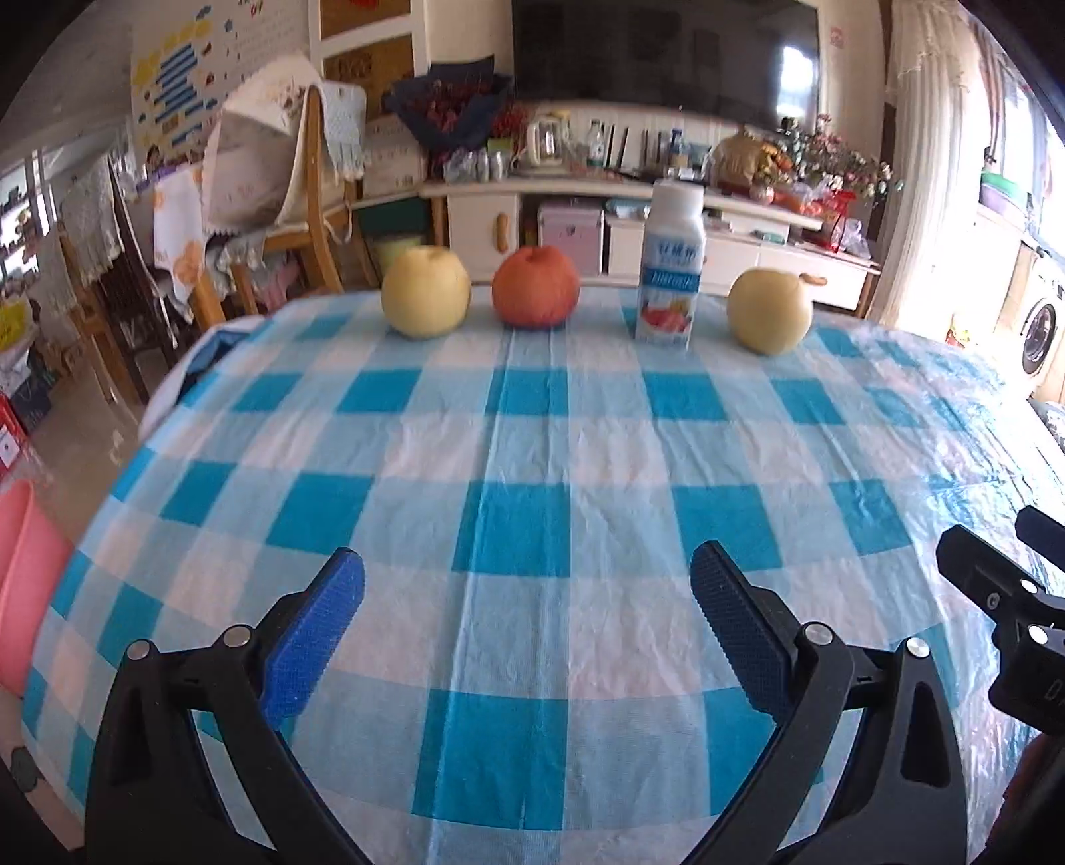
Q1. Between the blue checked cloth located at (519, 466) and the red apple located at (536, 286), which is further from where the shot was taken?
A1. red apple

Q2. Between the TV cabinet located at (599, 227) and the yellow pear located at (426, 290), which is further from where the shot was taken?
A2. TV cabinet

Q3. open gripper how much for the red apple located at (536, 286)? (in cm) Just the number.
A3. 7

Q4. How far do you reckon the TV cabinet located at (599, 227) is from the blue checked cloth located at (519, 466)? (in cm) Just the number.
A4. 120

